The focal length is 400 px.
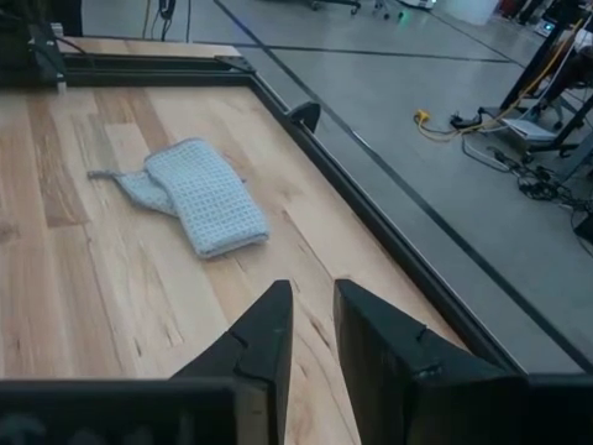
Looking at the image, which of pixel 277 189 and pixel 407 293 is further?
pixel 277 189

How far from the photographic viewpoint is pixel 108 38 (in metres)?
0.708

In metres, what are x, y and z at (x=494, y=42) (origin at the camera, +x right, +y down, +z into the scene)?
(2.426, -2.209, 5.057)

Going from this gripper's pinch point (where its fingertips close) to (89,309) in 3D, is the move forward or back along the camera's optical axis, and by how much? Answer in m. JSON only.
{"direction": "forward", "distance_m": 0.228}

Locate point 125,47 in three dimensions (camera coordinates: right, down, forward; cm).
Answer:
(-30.5, -31.0, 69.4)

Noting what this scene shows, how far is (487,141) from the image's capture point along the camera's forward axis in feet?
10.039

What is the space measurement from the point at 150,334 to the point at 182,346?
3.0 cm

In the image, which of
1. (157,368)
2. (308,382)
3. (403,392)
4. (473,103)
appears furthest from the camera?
(473,103)

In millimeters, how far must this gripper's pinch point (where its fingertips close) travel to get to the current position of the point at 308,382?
269

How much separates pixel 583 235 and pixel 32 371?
112.82 inches

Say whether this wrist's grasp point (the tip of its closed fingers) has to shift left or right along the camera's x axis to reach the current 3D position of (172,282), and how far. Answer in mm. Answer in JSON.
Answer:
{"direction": "left", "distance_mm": 125}

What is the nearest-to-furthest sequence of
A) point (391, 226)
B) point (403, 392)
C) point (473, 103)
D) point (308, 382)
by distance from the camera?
1. point (403, 392)
2. point (308, 382)
3. point (391, 226)
4. point (473, 103)

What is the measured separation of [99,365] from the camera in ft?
1.009

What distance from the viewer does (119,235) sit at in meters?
0.405

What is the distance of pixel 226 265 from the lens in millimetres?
419

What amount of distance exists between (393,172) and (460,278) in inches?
30.40

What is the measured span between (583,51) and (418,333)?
3.310 meters

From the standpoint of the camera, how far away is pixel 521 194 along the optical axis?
2.623 m

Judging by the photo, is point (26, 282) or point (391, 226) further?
point (391, 226)

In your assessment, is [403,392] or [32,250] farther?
[32,250]

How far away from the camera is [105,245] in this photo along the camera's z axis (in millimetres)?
391

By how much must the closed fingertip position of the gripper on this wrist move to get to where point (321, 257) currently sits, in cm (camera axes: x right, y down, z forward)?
(2.4, 2.2, 35.8)

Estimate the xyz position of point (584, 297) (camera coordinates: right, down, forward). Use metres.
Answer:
(1.390, 0.362, 2.005)

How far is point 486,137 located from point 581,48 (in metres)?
0.760

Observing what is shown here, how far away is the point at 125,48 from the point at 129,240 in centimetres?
45.5

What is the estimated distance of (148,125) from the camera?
0.559 metres

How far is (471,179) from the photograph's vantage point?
2.581 metres
